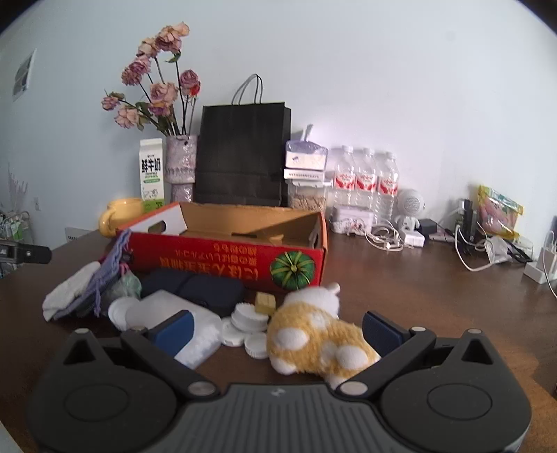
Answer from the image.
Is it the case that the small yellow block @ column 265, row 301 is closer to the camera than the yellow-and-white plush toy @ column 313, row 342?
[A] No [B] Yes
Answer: A
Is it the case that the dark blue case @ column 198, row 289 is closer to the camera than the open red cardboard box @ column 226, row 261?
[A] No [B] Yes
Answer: B
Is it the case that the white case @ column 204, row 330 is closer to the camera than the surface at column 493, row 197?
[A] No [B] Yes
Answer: B
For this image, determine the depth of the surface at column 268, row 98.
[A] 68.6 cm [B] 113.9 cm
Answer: A
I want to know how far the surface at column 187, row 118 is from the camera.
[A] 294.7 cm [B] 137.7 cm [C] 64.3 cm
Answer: C
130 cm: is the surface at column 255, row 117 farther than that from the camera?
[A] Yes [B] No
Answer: B
